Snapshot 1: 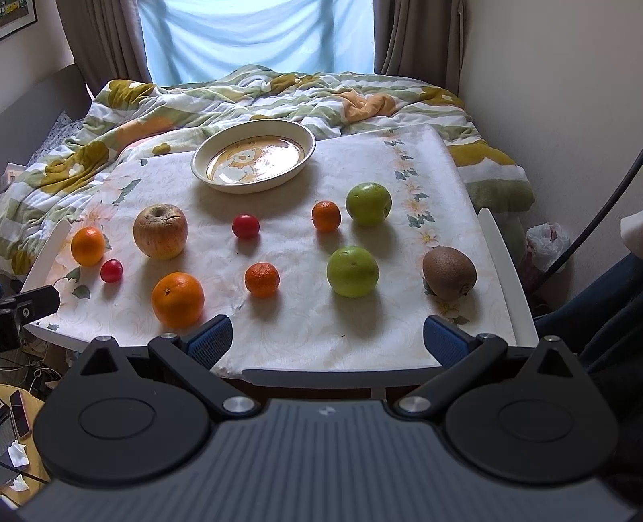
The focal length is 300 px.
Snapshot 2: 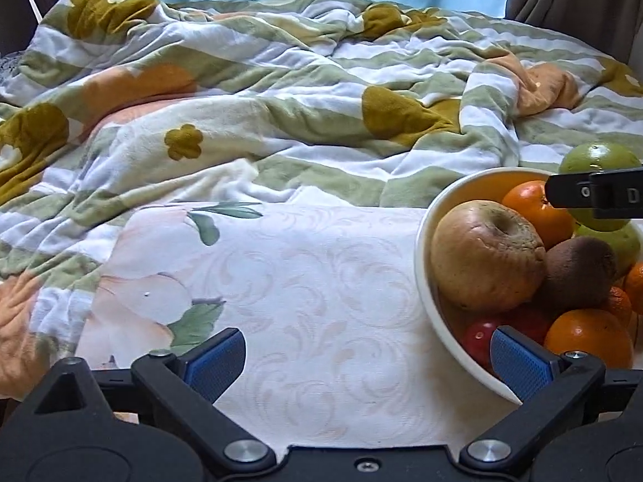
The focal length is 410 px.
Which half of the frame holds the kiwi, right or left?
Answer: right
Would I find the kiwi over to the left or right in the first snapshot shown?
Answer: right
